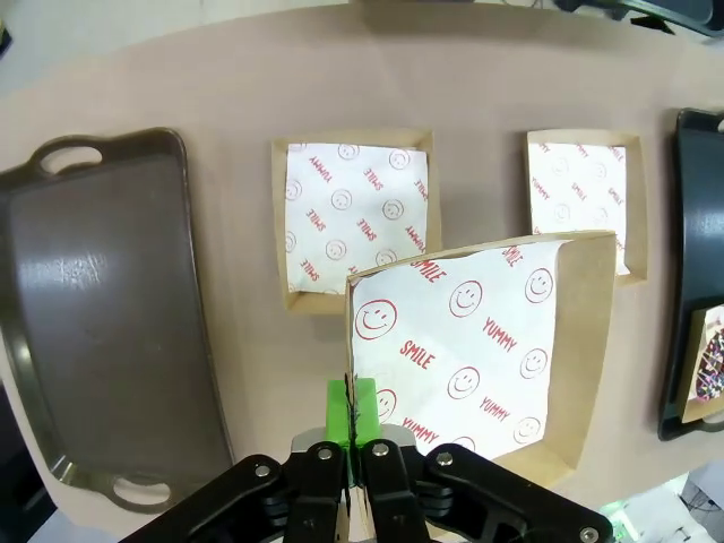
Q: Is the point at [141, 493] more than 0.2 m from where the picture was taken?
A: yes
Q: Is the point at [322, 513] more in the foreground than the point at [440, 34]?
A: yes
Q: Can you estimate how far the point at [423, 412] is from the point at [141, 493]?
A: 0.424 m
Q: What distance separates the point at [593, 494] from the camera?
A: 0.415 m
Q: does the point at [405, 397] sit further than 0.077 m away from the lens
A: yes
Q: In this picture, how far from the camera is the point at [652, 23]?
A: 0.313 m
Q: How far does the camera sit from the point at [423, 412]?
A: 0.170 m
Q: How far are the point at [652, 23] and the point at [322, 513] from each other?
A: 0.535 m
